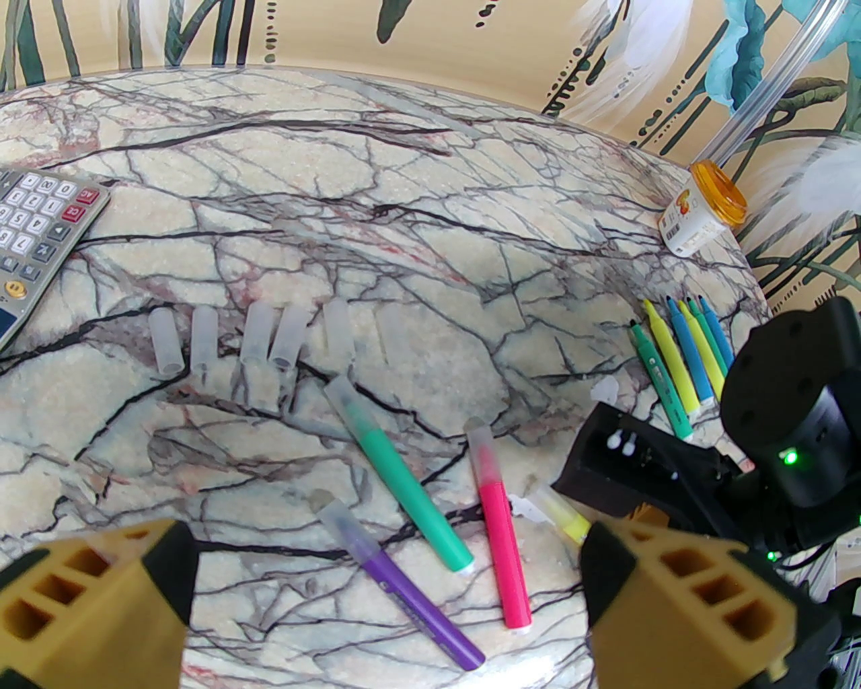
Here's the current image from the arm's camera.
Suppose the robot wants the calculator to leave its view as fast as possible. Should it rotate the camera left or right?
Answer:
right
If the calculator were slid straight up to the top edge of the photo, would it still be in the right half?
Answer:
no
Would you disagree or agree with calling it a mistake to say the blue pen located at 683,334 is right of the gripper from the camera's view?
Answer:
disagree
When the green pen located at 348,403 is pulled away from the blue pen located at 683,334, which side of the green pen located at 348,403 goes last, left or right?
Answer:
right
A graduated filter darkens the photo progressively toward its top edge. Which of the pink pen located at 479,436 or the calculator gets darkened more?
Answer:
the calculator
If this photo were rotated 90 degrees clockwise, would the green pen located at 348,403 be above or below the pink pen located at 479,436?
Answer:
above
